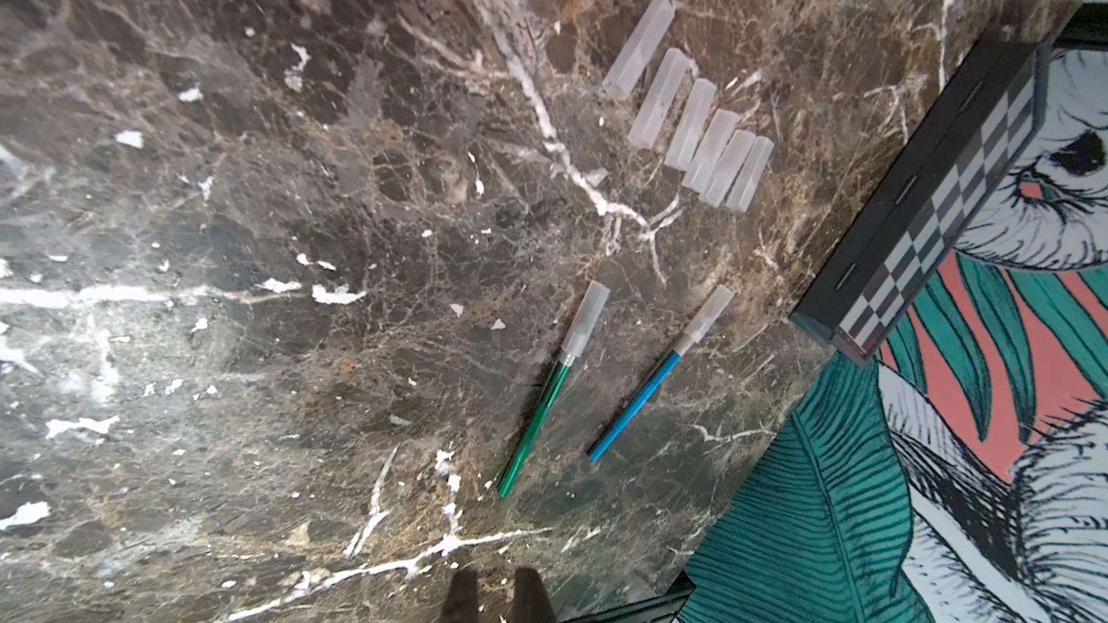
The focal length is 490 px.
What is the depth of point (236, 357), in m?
0.185
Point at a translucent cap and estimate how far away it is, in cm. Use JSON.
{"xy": [596, 294], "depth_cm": 26.6}
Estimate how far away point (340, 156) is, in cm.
17.1
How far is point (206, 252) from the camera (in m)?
0.163
